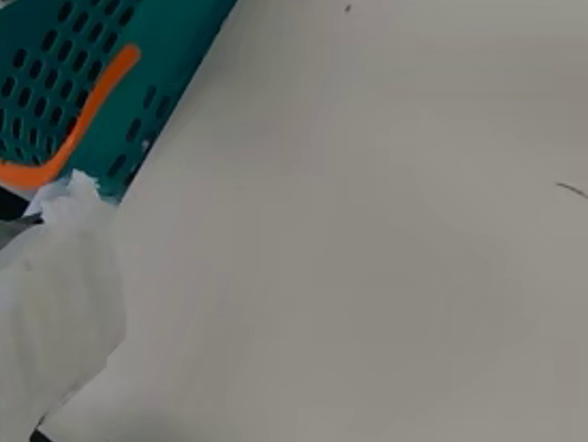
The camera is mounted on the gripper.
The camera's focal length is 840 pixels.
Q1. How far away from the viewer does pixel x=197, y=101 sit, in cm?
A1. ~70.0 centimetres

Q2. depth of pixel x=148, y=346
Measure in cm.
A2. ~61.3 centimetres

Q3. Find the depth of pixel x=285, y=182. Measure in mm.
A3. ~595 millimetres

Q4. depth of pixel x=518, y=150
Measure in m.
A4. ~0.485 metres

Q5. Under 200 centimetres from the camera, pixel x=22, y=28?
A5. yes

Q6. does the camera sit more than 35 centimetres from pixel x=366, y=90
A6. yes

